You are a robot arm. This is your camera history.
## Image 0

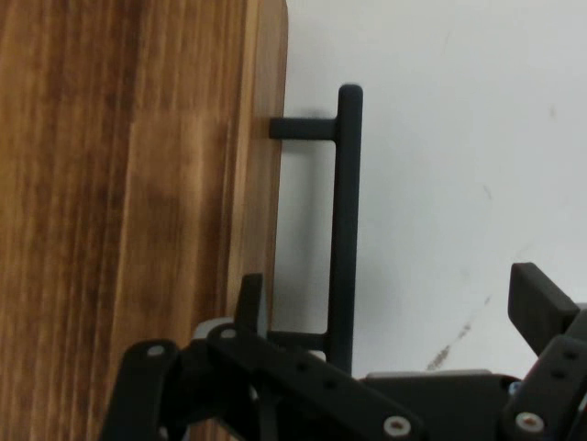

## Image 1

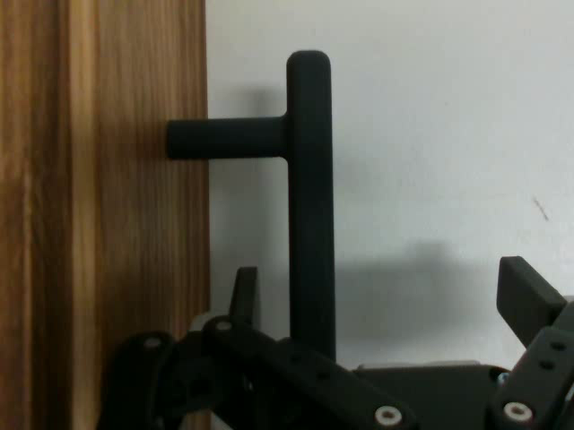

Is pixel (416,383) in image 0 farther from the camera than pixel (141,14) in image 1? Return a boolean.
false
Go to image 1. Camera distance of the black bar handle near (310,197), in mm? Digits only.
178
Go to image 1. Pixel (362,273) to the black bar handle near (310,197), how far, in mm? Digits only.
69
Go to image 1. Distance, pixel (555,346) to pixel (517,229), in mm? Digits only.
119
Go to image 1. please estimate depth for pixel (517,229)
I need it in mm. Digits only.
227
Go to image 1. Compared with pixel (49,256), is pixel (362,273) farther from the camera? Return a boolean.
true
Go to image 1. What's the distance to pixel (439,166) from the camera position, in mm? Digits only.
232
